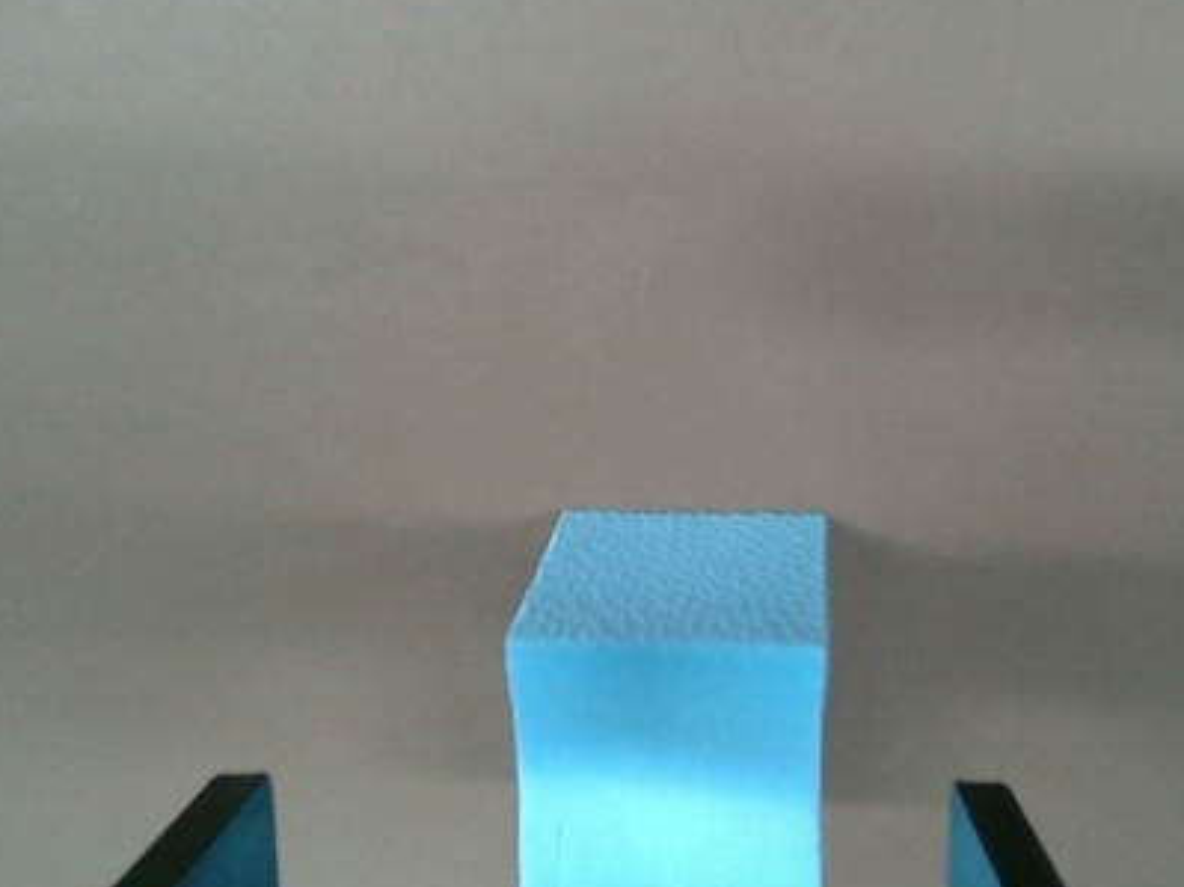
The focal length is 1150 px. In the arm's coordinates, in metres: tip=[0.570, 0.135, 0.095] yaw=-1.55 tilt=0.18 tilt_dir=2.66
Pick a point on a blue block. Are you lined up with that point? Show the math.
Blue block: at (669, 645)
Spot straight below the gripper: (655, 665)
Error right in the picture ~ 0.002 m
Error up in the picture ~ 0.004 m
Picture right, in the arm's axes = (cos(yaw), sin(yaw)) = (cos(-1.55), sin(-1.55)) = (0.021, -1.000)
Picture up, in the arm's axes = (-sin(yaw), cos(yaw)) = (1.000, 0.021)
Move = error right * picture right + error up * picture up = 0.002 * (0.021, -1.000) + 0.004 * (1.000, 0.021) = (0.004, -0.002) m
Target = tip + move = (0.570, 0.135) + (0.004, -0.002) = (0.574, 0.133) m
Length of the move = sqrt(0.004**2 + (-0.002)**2) = 0.004 m
Lined up (within 0.02 m)? 0.004 < 0.02, so yes
